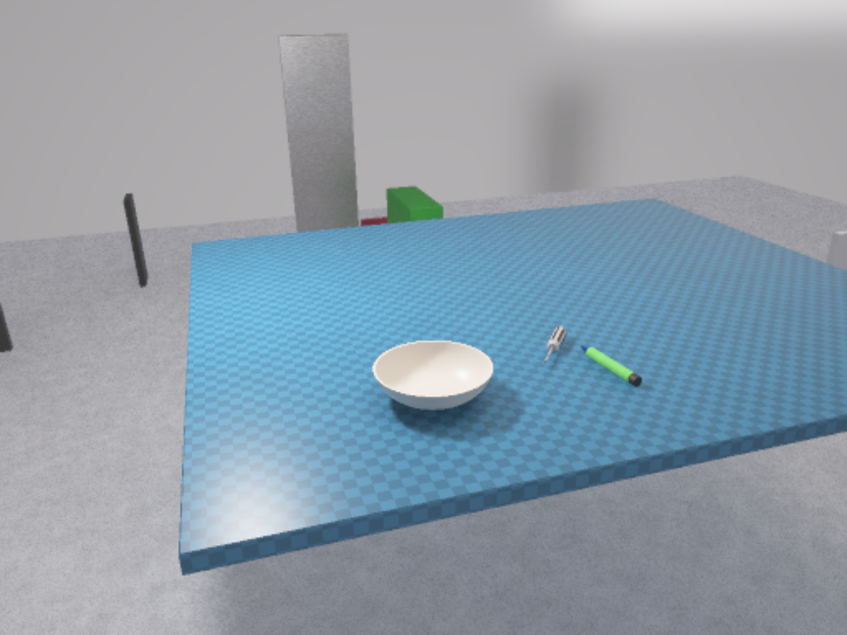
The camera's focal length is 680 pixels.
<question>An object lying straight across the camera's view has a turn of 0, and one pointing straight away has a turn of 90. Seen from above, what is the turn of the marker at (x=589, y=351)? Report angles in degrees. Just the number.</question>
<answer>64</answer>
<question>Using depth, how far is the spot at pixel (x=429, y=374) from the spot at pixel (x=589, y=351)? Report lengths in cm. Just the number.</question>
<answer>26.7</answer>
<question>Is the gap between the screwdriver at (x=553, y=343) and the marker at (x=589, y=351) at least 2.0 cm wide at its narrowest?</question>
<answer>yep</answer>
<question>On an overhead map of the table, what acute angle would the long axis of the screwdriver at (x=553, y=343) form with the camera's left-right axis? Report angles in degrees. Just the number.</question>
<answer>68</answer>
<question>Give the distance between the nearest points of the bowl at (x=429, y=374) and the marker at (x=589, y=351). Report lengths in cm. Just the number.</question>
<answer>19.1</answer>
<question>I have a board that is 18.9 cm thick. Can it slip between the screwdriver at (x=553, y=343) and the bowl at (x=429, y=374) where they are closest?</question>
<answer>nope</answer>
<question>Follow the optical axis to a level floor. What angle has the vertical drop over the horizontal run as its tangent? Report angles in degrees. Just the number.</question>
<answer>24</answer>
